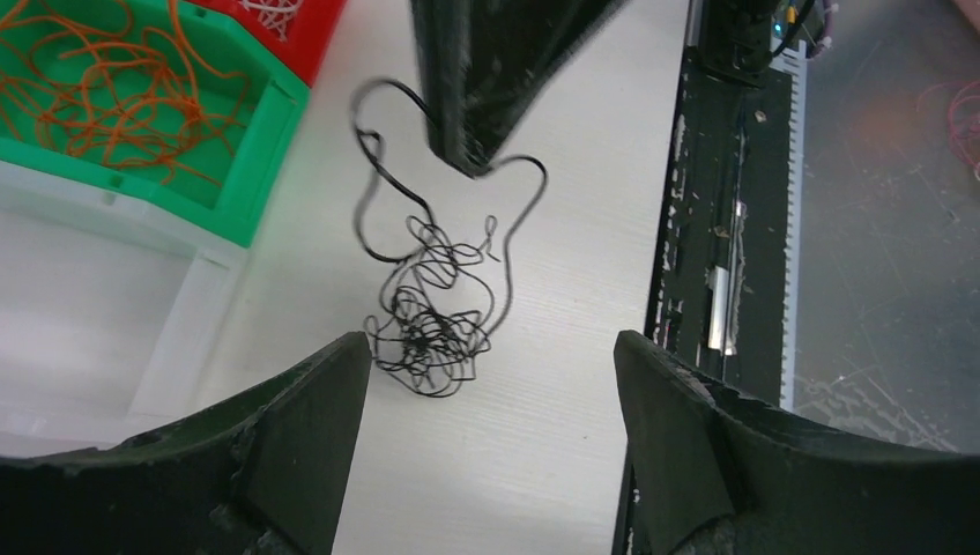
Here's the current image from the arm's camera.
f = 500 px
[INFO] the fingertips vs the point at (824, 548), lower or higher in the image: Higher
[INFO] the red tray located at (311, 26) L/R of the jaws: Left
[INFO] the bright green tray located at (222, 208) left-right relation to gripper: Left
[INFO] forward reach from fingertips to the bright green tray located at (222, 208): 0.14 m
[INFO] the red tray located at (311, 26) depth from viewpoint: 0.34 m
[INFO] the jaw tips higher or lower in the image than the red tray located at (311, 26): Lower
